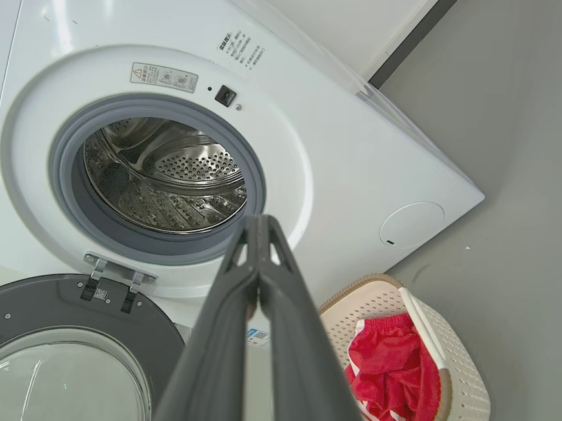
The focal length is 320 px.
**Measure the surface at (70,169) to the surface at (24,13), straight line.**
approx. 21.7 centimetres

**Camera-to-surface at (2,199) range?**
approx. 46.5 centimetres

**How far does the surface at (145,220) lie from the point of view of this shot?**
approx. 65.7 centimetres

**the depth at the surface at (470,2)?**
approx. 84.5 centimetres

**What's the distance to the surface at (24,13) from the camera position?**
approx. 31.8 centimetres

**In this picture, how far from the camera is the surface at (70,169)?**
approx. 46.4 centimetres

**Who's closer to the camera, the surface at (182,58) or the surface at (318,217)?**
the surface at (182,58)

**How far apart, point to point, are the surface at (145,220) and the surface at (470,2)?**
approx. 97.5 centimetres

